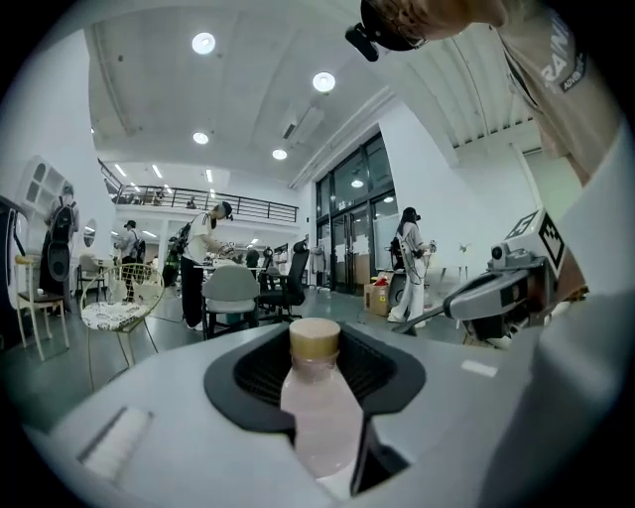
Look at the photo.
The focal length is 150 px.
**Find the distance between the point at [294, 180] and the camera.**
Approx. 6.27 m.

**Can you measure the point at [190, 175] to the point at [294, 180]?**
Approx. 4.79 m.

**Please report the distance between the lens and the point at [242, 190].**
Approx. 5.64 m.

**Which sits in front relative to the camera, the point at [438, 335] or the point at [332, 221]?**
The point at [438, 335].

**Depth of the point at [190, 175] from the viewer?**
Approx. 5.03 m.

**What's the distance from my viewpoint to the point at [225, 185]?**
Approx. 5.39 m.

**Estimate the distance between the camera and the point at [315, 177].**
Approx. 5.74 m.

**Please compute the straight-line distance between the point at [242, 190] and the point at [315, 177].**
Approx. 3.07 m.

